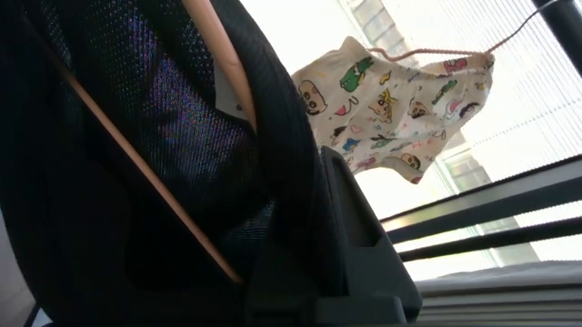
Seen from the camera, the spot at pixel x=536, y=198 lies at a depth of 86.0 cm.
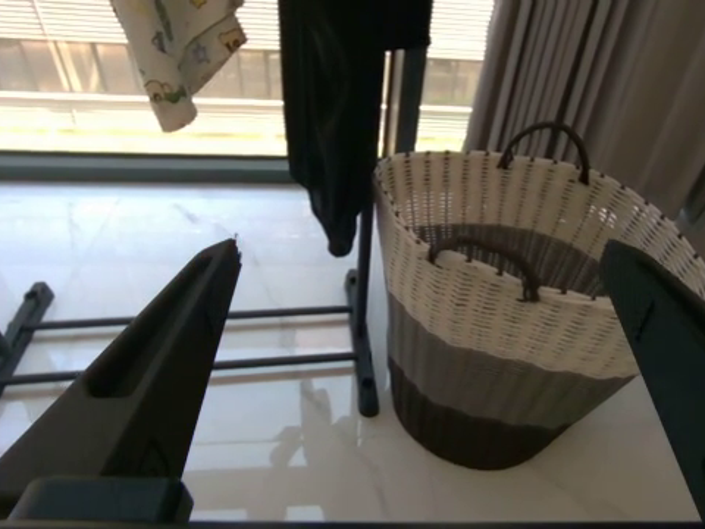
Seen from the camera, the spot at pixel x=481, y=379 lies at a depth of 64.6 cm.
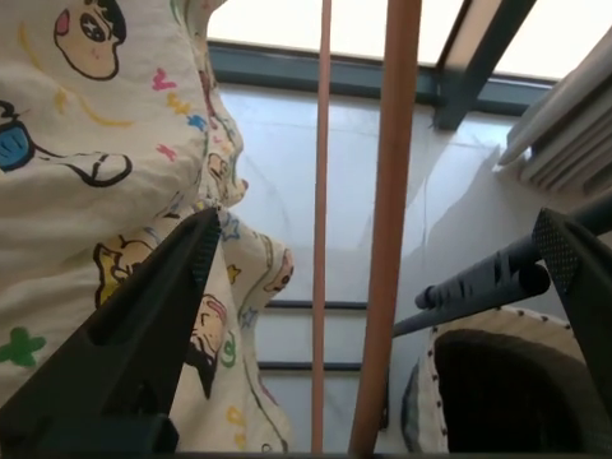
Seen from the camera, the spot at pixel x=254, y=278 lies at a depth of 40.1 cm.
